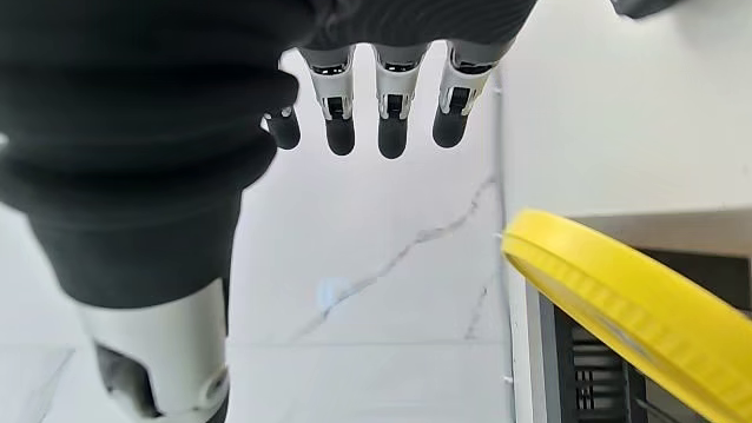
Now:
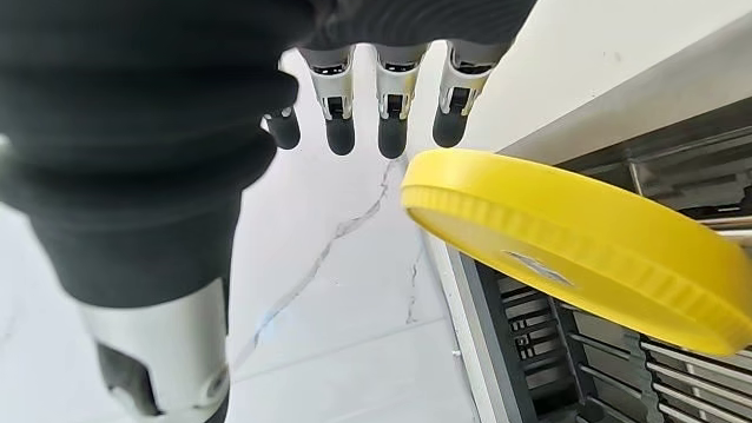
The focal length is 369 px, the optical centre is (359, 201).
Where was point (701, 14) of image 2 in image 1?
out of view
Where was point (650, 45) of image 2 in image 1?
out of view
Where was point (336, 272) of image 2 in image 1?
[408, 273]
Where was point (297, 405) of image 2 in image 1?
[348, 382]
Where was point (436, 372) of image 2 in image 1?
[484, 392]
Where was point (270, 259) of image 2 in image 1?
[352, 247]
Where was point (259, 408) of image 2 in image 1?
[316, 373]
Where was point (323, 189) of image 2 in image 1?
[413, 194]
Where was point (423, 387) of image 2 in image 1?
[468, 401]
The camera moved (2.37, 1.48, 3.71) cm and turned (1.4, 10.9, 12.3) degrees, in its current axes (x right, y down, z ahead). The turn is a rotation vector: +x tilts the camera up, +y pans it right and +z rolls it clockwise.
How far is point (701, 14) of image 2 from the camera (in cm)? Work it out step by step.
In image 1: out of view, so can't triangulate
Estimated depth ~ 14.3 cm
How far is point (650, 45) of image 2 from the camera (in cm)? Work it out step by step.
In image 1: out of view, so can't triangulate
Estimated depth ~ 17.0 cm
